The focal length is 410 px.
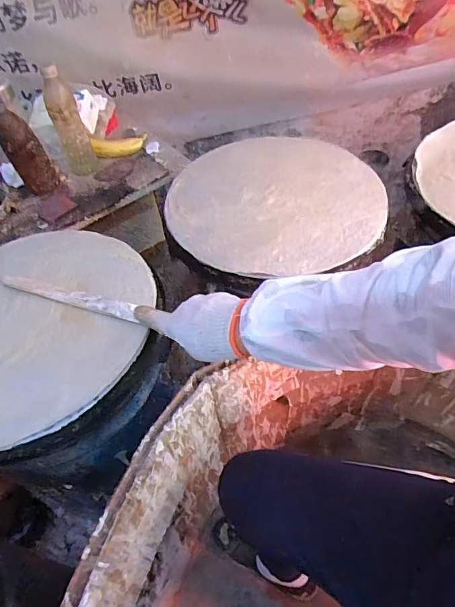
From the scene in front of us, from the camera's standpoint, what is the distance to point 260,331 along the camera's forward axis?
437 mm

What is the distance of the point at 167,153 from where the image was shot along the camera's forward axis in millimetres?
1019

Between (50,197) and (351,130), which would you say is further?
(351,130)

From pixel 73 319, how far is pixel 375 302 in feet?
1.415

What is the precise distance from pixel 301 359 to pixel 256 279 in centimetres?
22.7

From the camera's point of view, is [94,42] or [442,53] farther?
[442,53]

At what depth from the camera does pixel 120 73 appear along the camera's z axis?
1.120 meters

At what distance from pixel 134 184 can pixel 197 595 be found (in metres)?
0.975

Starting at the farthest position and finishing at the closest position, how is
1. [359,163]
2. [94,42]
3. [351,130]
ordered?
[351,130], [94,42], [359,163]

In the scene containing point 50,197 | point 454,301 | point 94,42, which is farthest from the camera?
point 94,42

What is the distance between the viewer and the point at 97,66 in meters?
1.105

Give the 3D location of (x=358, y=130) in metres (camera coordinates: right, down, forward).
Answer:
(0.434, -0.574, 1.364)

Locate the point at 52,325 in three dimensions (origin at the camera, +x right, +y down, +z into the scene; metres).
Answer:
(-0.258, 0.032, 0.608)

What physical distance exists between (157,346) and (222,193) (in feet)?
1.070

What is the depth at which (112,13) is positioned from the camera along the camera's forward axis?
3.342 feet

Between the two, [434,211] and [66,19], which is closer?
[434,211]

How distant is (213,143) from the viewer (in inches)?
51.54

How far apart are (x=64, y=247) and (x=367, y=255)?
511 millimetres

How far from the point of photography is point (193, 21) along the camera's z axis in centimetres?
107.0

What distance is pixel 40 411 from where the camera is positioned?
20.88 inches

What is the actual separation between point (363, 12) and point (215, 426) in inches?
43.75

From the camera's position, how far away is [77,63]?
110.0 centimetres

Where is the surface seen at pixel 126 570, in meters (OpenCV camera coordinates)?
(-0.140, 0.369, 0.570)
